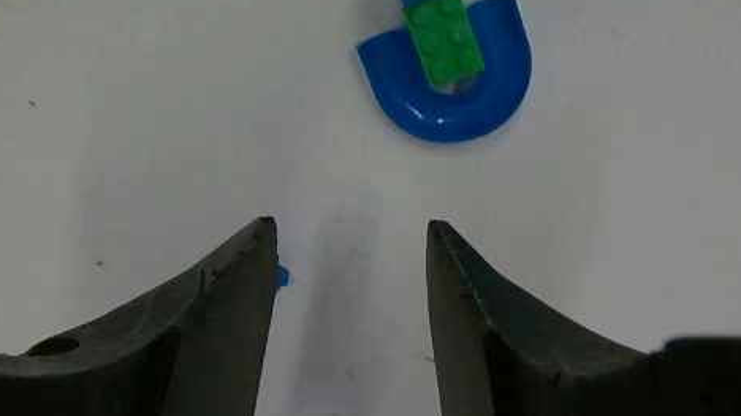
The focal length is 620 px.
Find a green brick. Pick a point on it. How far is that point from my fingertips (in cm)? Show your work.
Where the fingertips would meet: at (348, 233), depth ~ 14.9 cm
Green brick: at (437, 21), depth ~ 16.6 cm
Forward = object depth - fingertip depth = 16.6 - 14.9 = 1.7 cm
Right of the fingertips ~ 2.3 cm
Down from the fingertips ~ -5.5 cm
Total distance = sqrt(forward**2 + right**2 + down**2) = sqrt(1.7**2 + 2.3**2 + (-5.5)**2) = 6.2 cm
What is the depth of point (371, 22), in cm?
19.4
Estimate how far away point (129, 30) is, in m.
0.19
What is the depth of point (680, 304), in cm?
23.2
